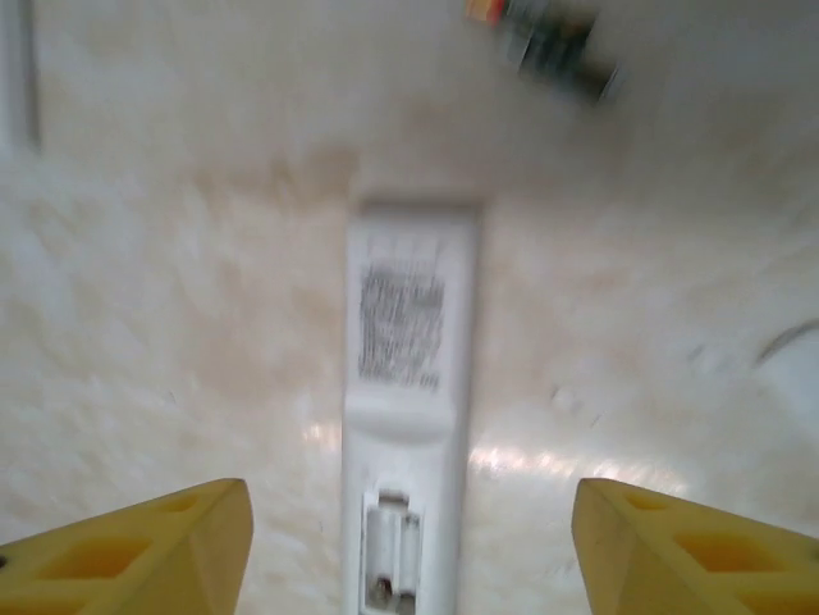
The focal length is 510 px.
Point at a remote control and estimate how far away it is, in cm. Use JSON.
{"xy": [410, 386], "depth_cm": 18.6}
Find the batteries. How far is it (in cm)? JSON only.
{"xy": [550, 31], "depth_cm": 16.3}
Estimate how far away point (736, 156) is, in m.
0.163
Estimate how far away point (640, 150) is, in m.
0.169
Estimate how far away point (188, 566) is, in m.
0.069
